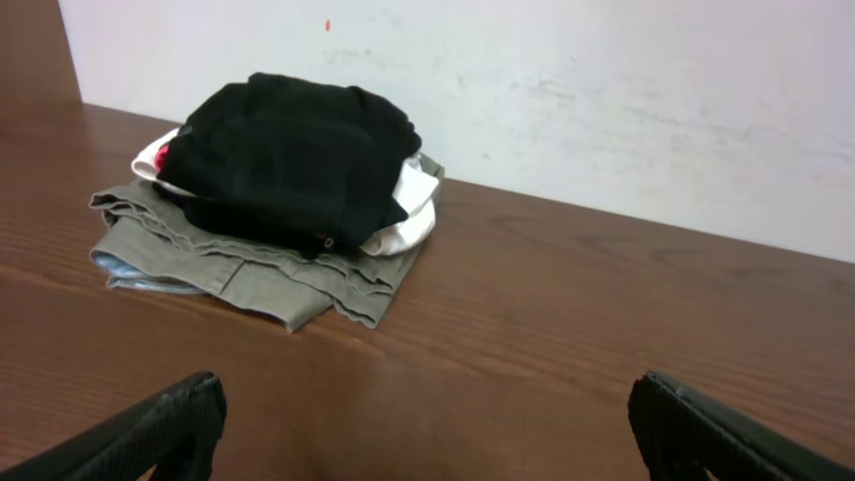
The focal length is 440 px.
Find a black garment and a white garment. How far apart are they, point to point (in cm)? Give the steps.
Black garment: at (291, 148), depth ~ 34.9 cm
White garment: at (398, 238), depth ~ 37.6 cm
Difference in the image plane ~ 11.1 cm
Depth difference = 37.6 - 34.9 = 2.7 cm
Distance = sqrt(difference in the image plane**2 + depth difference**2) = sqrt(11.1**2 + 2.7**2) = 11.4 cm
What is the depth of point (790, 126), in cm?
53.0
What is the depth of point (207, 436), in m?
0.09
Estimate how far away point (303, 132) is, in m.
0.36
